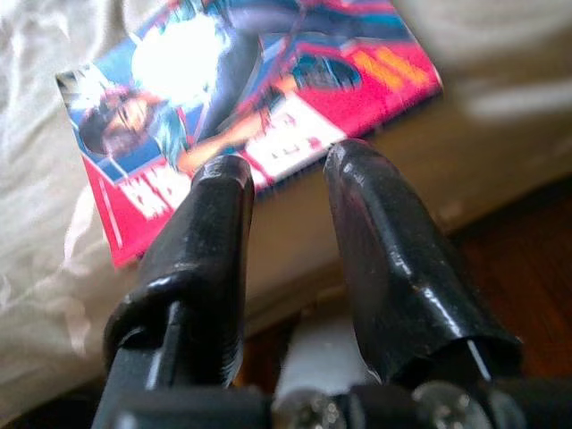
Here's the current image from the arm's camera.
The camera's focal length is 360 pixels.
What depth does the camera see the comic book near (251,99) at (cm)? Estimated at 19.8 cm.
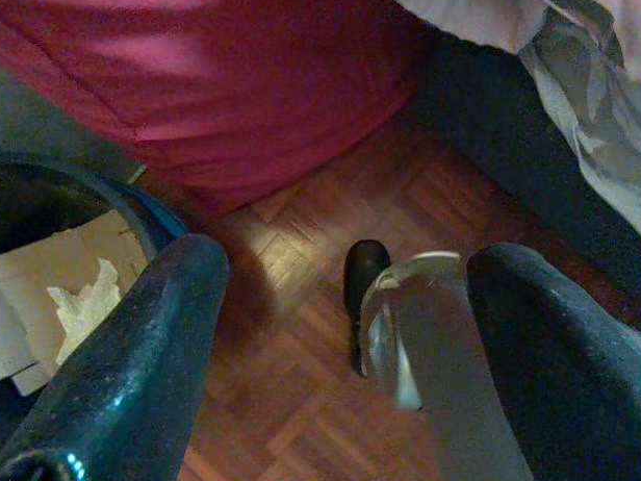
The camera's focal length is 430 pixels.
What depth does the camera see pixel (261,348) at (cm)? Estimated at 60.7 cm.
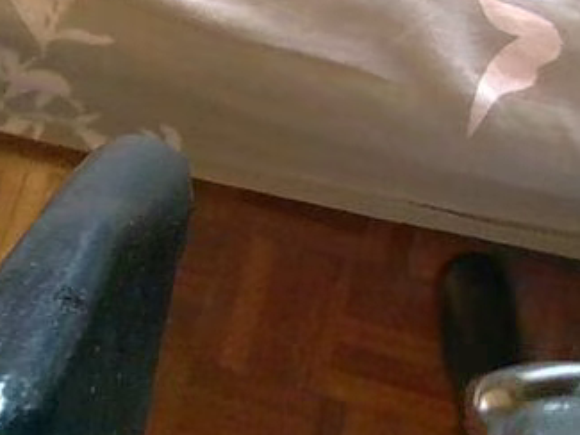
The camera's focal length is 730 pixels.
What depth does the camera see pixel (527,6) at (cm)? Estimated at 25.0 cm.
